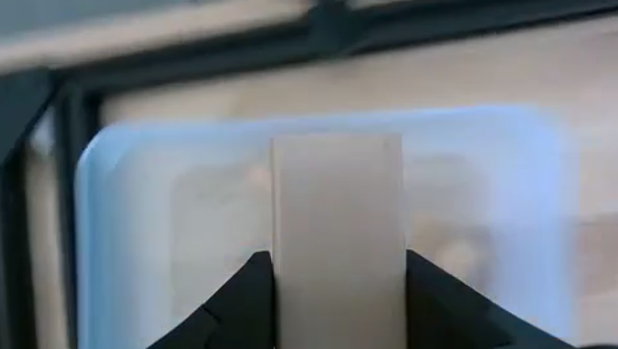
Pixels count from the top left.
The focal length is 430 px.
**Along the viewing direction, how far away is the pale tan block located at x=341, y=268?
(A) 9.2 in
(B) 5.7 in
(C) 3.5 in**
C

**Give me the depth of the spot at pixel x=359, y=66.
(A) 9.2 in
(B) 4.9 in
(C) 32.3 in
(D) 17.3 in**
A

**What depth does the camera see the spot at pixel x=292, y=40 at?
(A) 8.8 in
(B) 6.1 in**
A

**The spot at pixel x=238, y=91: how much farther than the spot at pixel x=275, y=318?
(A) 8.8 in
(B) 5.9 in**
B

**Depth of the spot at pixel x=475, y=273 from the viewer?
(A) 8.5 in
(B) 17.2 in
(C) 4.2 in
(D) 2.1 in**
A

